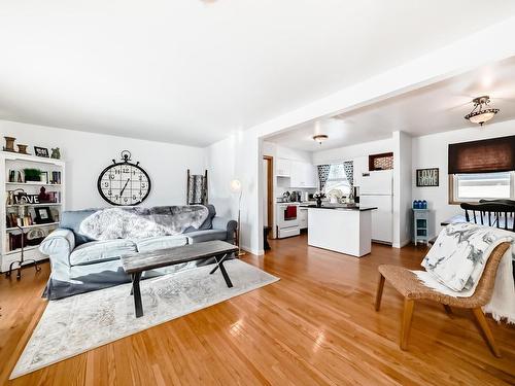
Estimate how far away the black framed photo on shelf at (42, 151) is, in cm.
362.3
